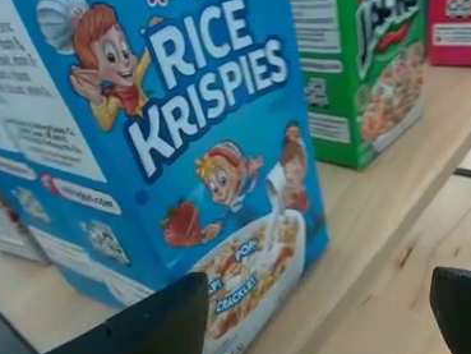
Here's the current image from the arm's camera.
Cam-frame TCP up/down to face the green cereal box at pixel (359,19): up
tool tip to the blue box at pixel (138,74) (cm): 6.8
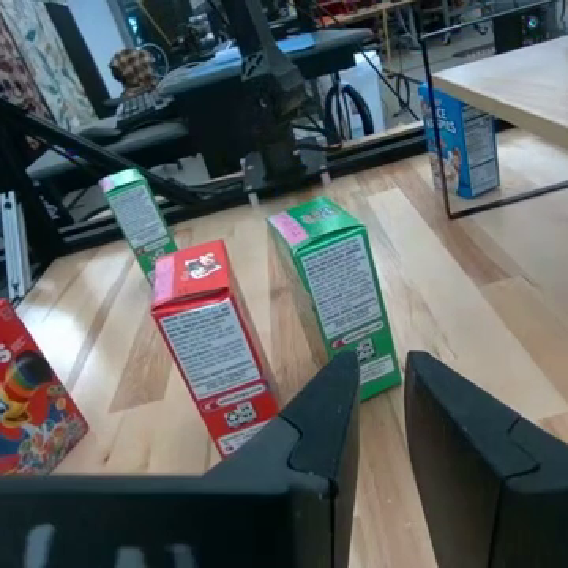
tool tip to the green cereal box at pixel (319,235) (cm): 18.5
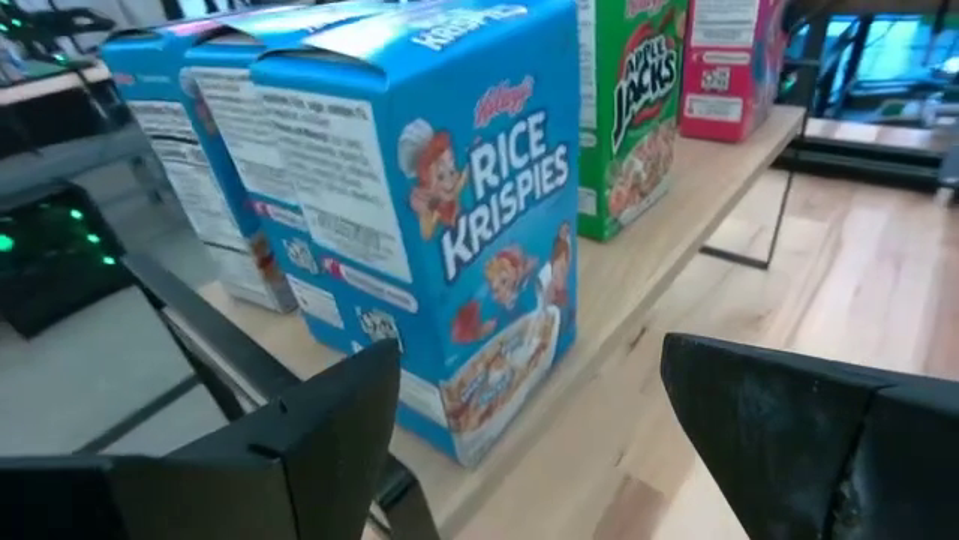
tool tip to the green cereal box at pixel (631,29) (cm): 16.1
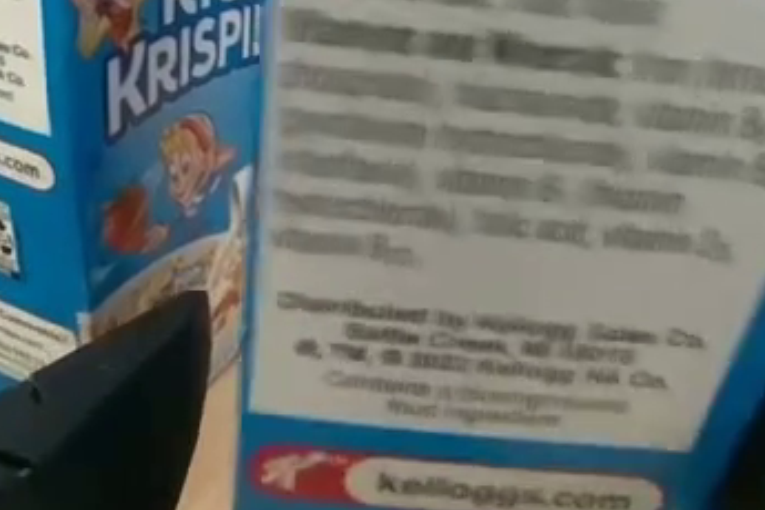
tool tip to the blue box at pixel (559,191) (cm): 6.0
